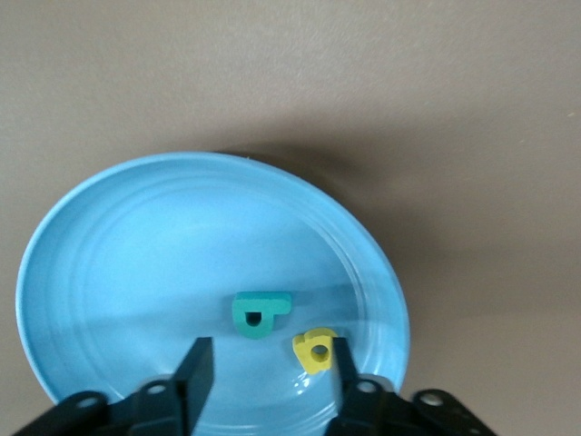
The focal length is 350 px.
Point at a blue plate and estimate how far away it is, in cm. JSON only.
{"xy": [110, 264], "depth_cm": 18.3}
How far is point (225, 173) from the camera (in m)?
0.16
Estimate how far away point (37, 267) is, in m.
0.17
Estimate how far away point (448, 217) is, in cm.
17.4
